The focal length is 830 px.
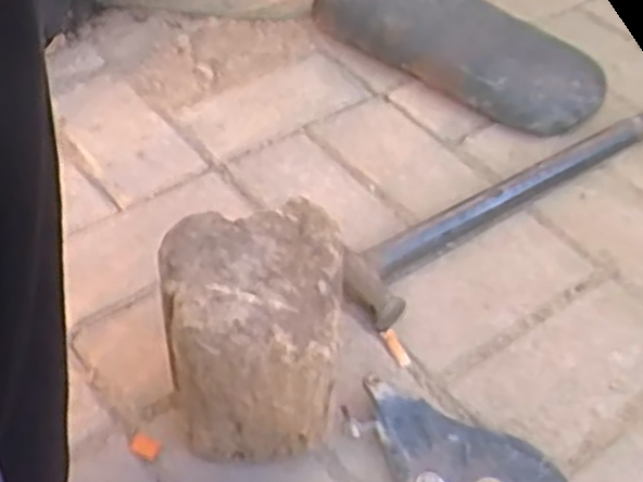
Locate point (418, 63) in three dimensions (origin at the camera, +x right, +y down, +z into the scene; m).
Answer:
(0.106, -0.194, 0.914)

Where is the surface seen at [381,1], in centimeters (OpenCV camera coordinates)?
(7.1, -28.2, 98.4)

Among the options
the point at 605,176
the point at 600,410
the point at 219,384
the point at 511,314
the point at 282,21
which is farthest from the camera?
the point at 282,21

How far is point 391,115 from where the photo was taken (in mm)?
886

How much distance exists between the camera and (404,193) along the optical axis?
31.38 inches

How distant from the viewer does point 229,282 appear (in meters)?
0.50

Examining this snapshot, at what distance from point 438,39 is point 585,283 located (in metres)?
0.39

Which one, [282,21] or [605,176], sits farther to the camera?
[282,21]

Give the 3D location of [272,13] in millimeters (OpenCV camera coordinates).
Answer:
(-62, -286, 1048)

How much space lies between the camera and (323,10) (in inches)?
39.59

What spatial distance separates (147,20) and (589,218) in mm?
551

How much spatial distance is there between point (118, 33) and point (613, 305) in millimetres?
629

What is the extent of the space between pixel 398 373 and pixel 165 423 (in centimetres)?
17.6

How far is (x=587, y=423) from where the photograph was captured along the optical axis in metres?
0.61

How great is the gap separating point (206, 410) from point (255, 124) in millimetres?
403

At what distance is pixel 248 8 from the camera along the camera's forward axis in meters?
1.05

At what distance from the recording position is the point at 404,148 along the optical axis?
2.772 ft

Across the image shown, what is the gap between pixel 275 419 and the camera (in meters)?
0.52

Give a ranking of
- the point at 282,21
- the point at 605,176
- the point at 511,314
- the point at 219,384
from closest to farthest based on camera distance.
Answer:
1. the point at 219,384
2. the point at 511,314
3. the point at 605,176
4. the point at 282,21

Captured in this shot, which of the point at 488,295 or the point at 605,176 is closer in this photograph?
the point at 488,295

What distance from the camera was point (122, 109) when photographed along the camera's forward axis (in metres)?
0.87

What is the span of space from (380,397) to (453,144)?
13.73 inches

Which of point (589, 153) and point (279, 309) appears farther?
point (589, 153)
